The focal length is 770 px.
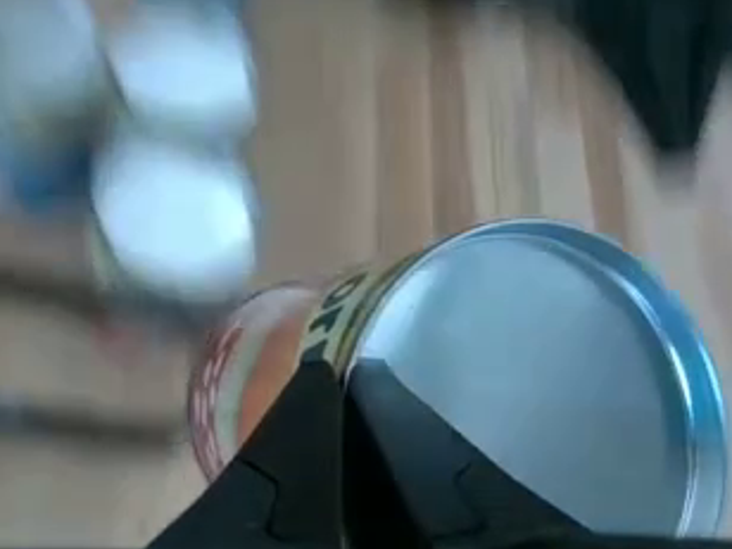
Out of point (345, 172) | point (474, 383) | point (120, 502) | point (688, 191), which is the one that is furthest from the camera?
point (688, 191)

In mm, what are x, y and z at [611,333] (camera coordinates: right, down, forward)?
(40, 10, 136)

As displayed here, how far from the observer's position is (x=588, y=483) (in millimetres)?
131

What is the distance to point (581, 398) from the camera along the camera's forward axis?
0.436ft

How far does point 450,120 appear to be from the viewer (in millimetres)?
583

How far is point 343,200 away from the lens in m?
0.511

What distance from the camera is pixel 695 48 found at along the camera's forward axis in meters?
0.332

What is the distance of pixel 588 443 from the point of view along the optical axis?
133 mm

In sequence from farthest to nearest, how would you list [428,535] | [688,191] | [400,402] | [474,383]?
[688,191]
[474,383]
[400,402]
[428,535]

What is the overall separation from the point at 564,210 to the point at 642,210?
73 mm

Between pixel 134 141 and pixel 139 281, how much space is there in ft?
0.189

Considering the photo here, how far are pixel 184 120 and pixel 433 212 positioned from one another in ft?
0.831

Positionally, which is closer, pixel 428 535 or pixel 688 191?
pixel 428 535

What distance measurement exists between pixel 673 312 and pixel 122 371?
278 millimetres

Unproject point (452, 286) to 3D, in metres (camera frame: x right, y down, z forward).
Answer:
(0.013, 0.002, 0.124)

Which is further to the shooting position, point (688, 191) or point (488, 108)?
point (688, 191)

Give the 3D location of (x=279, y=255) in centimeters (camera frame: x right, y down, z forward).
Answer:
(-5.5, -1.2, 47.4)

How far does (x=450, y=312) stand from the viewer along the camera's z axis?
12.4 cm

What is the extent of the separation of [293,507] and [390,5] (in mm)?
593

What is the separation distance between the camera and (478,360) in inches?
4.97

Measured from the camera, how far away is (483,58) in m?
0.625

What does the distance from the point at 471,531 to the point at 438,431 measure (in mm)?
20

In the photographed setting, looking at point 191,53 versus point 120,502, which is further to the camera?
point 120,502
